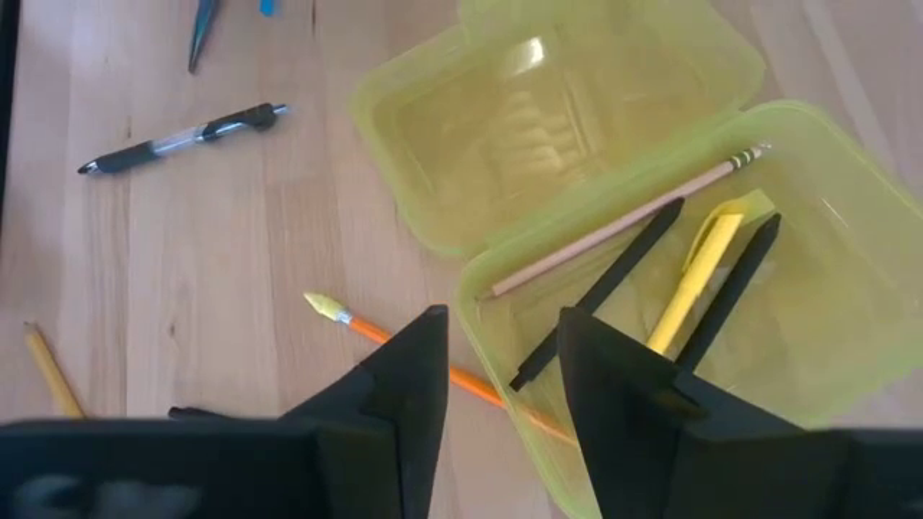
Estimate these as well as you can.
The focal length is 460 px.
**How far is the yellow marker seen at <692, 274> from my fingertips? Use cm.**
17.8

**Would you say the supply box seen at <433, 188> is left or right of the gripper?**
left

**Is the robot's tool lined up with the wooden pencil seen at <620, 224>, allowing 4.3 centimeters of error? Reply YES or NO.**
NO

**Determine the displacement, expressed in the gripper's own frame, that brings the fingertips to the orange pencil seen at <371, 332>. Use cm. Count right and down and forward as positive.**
(-6.1, 7.5, 13.4)

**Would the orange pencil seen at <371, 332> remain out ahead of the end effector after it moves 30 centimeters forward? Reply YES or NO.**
NO

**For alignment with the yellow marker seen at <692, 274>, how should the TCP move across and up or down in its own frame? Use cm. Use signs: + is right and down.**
(11.3, 3.9)

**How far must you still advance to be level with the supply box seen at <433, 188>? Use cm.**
18.7

